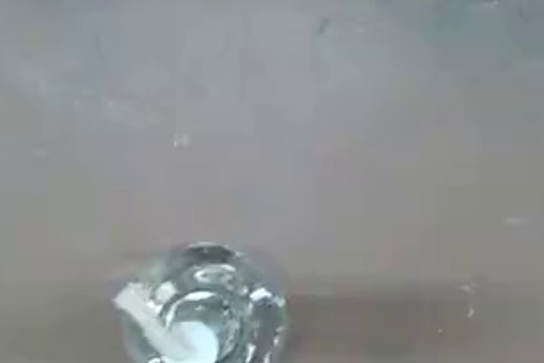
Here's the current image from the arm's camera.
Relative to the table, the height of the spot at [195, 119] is zero centimetres.
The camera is thirty-seven centimetres above the table.
